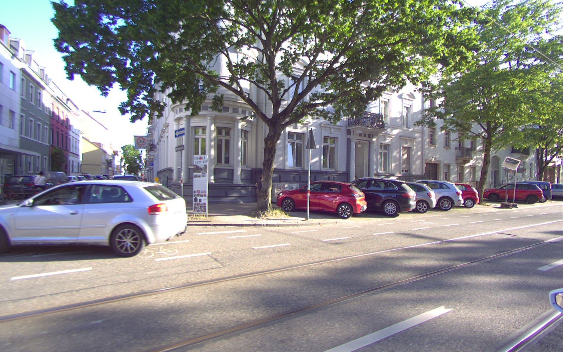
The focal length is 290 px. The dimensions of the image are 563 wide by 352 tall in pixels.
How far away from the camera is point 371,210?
13.9 meters

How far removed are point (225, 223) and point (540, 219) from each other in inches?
485

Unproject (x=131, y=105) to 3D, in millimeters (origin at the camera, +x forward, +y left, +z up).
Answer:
(11225, 5919, 2711)

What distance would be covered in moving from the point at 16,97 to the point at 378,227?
1307 inches

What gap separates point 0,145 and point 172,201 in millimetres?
24978

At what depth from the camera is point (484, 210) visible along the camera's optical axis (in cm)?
1575

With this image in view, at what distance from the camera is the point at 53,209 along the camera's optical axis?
5.44 m

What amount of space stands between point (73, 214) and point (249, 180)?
11.3 m

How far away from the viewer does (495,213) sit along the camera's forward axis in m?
14.0

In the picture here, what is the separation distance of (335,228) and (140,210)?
218 inches

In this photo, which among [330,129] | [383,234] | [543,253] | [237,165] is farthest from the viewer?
[330,129]

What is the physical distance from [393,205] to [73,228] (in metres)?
11.8

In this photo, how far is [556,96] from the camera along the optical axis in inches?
623

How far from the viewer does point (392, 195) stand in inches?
517

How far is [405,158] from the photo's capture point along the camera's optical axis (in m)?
24.4

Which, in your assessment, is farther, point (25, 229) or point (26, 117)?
point (26, 117)

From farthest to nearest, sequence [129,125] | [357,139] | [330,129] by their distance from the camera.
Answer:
[357,139], [330,129], [129,125]

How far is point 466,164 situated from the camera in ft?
97.8

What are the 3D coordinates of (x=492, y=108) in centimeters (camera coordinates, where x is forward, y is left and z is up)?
(1713, -1239, 393)

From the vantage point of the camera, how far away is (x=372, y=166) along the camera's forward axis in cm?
2150

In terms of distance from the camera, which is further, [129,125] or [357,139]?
[357,139]

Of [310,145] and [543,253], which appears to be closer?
[543,253]

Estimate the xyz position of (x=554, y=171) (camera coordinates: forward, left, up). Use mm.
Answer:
(45584, -42721, 1049)
